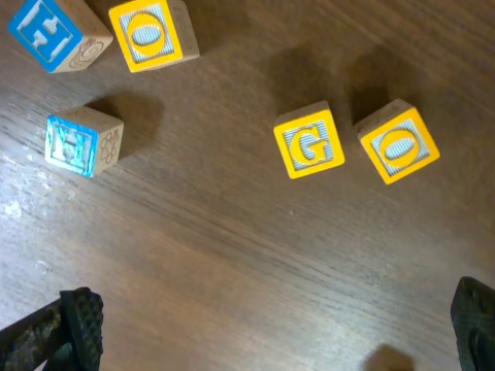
Question: If some code reports x(the blue block at (42,27)) > x(the yellow cube at (305,130)) for this photo, which way across the image, left or right, does its x-axis run?
Answer: Left.

Question: If the blue block at (42,27) were moved farther out on its current side of the gripper, which way would it go in the image, left or right?
Answer: Left.

